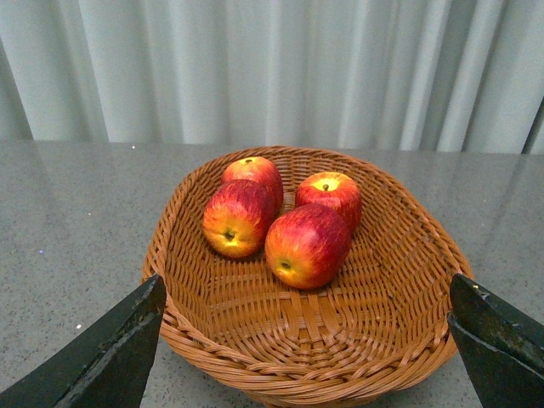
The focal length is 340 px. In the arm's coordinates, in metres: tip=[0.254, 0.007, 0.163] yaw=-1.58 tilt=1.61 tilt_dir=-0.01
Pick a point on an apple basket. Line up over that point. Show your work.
Apple basket: pixel (348, 342)
Where the gripper would land: below the image
Offset right in the image: about 0.051 m
Offset up in the image: about 0.094 m
Image right, in the arm's axes = (cos(yaw), sin(yaw)) = (cos(-1.58), sin(-1.58)) = (-0.009, -1.000)
Image up, in the arm's axes = (-sin(yaw), cos(yaw)) = (1.000, -0.009)
Move = offset right * image right + offset up * image up = 0.051 * (-0.009, -1.000) + 0.094 * (1.000, -0.009) = (0.094, -0.052) m
Target = tip + move = (0.254, 0.007) + (0.094, -0.052) = (0.348, -0.045) m
Distance to move = sqrt(0.094^2 + (-0.052)^2) = 0.107 m
Already lined up (within 0.02 m)? 0.107 >= 0.02, so no
